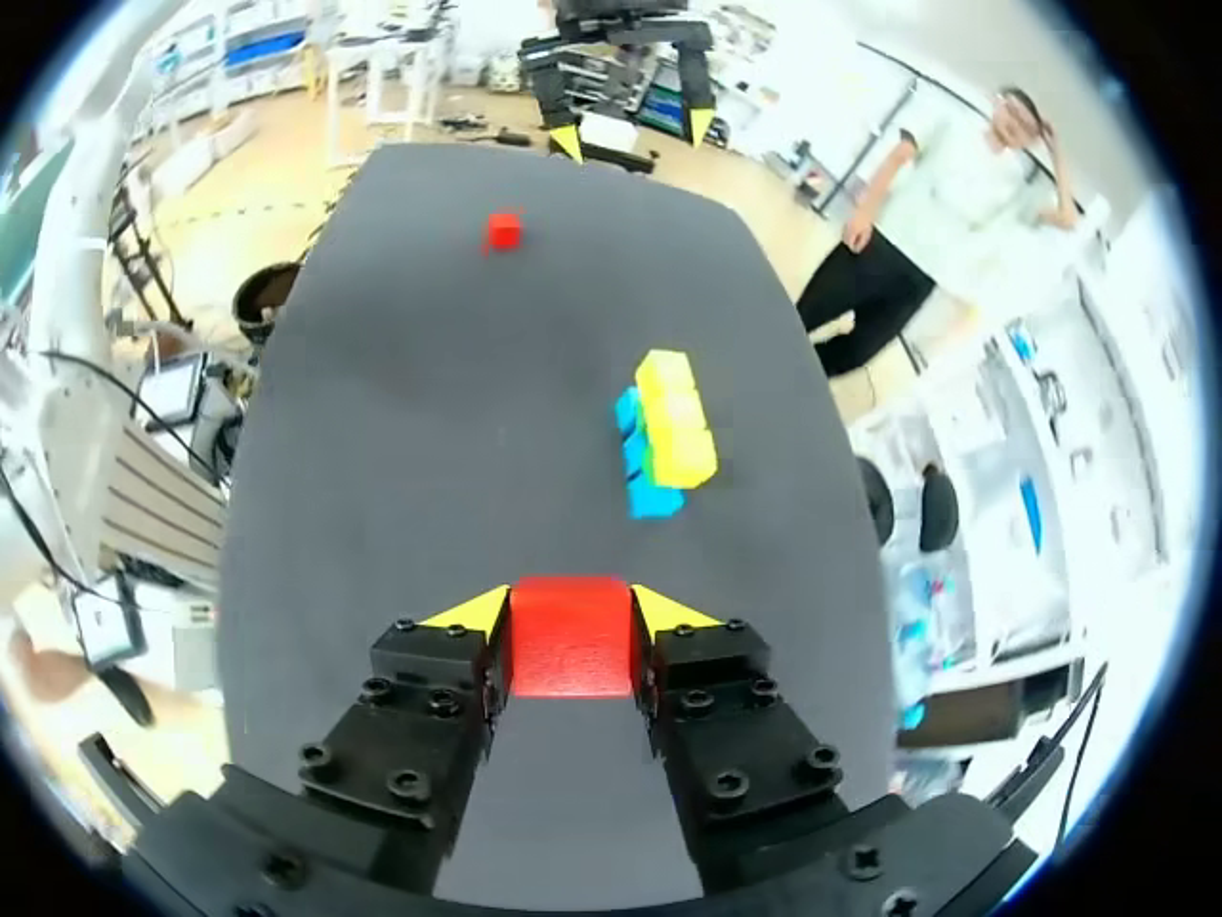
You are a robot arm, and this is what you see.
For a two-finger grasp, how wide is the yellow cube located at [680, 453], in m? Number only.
0.044
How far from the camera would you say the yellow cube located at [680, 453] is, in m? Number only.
0.253
